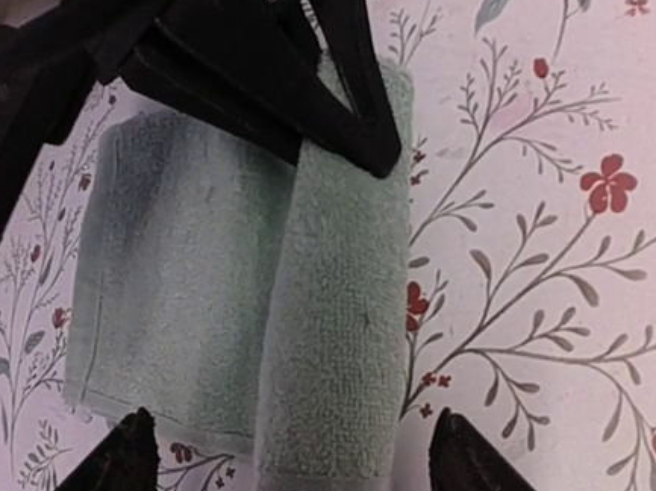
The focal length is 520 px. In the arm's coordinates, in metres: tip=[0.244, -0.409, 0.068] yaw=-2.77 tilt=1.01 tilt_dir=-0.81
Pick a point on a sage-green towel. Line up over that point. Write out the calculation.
Sage-green towel: pixel (199, 279)
Spot straight below the gripper: (355, 434)
Gap right in the picture ≈ -0.072 m
Gap up in the picture ≈ 0.055 m
Picture right, in the arm's axes = (cos(yaw), sin(yaw)) = (cos(-2.77), sin(-2.77)) = (-0.932, -0.363)
Picture up, in the arm's axes = (-sin(yaw), cos(yaw)) = (0.363, -0.932)
Move = gap right × picture right + gap up × picture up = -0.072 × (-0.932, -0.363) + 0.055 × (0.363, -0.932) = (0.087, -0.025) m
New position = tip + move = (0.244, -0.409) + (0.087, -0.025) = (0.331, -0.434) m
Distance to move = √(0.087² + (-0.025)²) = 0.091 m
Already lined up (within 0.02 m)? 0.091 ≥ 0.02, so no
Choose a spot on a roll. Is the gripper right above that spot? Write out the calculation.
Roll: pixel (335, 325)
Spot straight below the gripper: (355, 434)
Gap right in the picture ≈ -0.003 m
Gap up in the picture ≈ 0.028 m
Picture right, in the arm's axes = (cos(yaw), sin(yaw)) = (cos(-2.77), sin(-2.77)) = (-0.932, -0.363)
Picture up, in the arm's axes = (-sin(yaw), cos(yaw)) = (0.363, -0.932)
Move = gap right × picture right + gap up × picture up = -0.003 × (-0.932, -0.363) + 0.028 × (0.363, -0.932) = (0.013, -0.025) m
New position = tip + move = (0.244, -0.409) + (0.013, -0.025) = (0.257, -0.434) m
Distance to move = √(0.013² + (-0.025)²) = 0.028 m
Lined up (within 0.02 m)? 0.028 ≥ 0.02, so no
